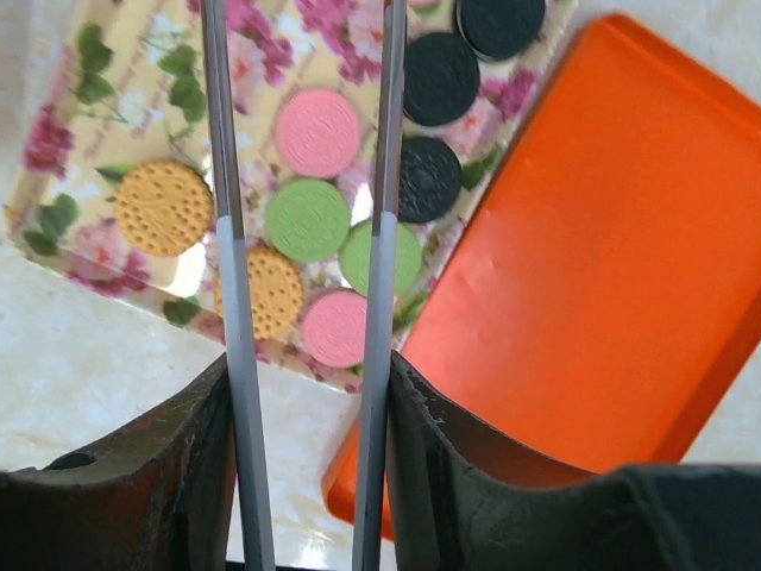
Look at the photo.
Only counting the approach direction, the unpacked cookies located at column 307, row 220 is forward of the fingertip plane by 12.1 cm.
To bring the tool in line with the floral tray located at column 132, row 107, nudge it left.
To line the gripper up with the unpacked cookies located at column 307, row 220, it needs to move 0.6 cm left.
